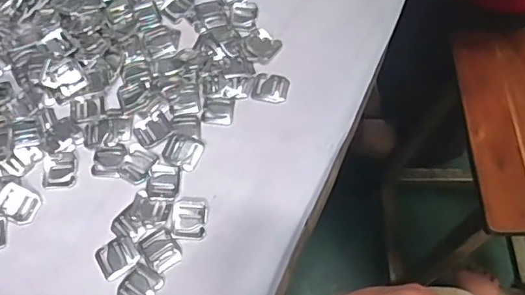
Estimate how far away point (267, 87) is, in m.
0.500
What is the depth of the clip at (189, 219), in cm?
45.2
